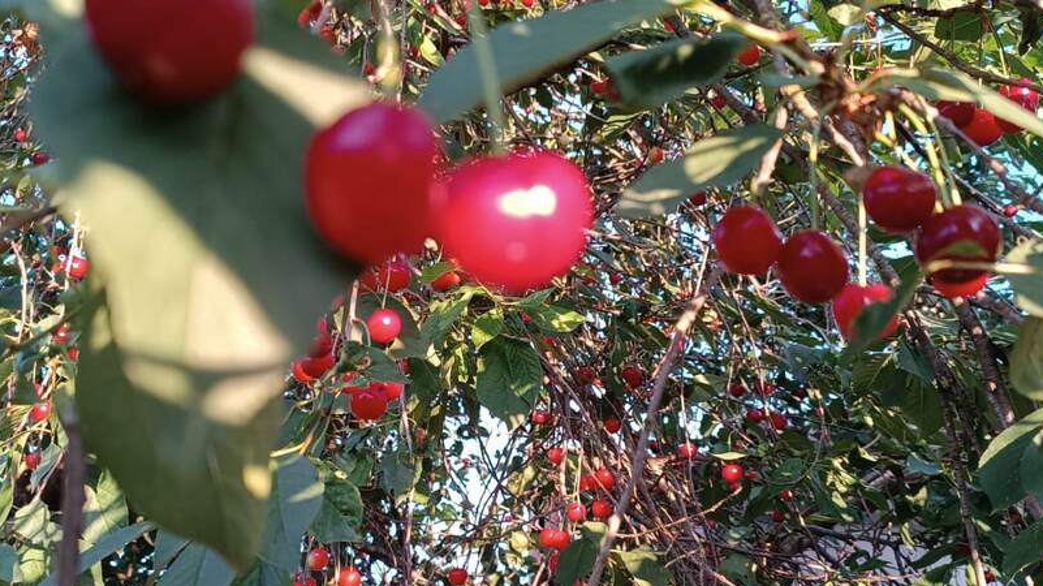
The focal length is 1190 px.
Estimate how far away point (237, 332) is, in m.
0.14
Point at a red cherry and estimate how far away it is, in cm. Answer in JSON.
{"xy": [373, 181], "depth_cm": 14.1}
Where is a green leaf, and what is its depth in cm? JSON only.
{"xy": [195, 272], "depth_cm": 13.6}
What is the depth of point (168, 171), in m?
0.14
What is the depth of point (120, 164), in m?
0.14
